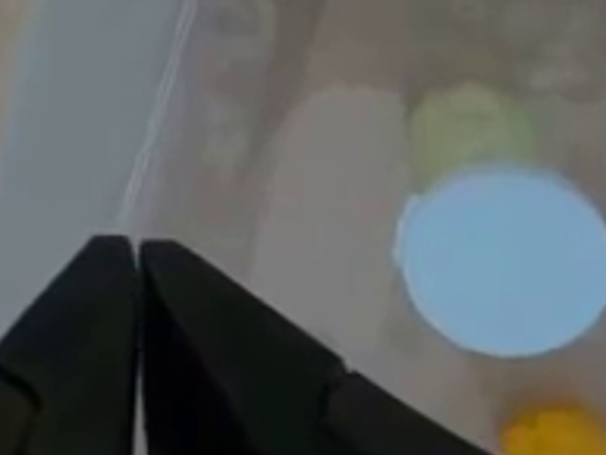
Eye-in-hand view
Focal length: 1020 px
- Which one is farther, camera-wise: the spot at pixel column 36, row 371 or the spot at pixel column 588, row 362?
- The spot at pixel column 588, row 362 is more distant.
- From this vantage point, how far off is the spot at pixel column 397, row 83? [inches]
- I'd say 8.2 inches.
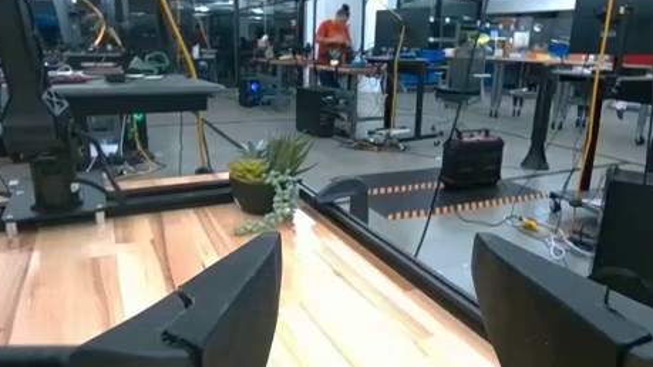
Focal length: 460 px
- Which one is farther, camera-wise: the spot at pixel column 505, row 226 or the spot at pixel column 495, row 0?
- The spot at pixel column 495, row 0 is more distant.
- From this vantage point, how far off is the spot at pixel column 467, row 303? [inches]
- I'd say 18.3 inches.
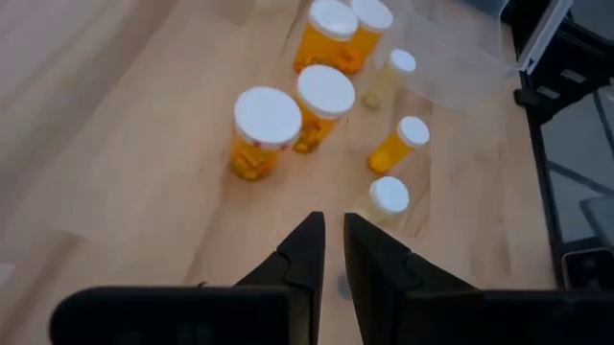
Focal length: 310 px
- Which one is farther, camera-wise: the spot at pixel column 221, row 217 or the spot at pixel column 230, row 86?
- The spot at pixel column 230, row 86 is more distant.
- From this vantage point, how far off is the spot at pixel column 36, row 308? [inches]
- I'd say 7.0 inches.
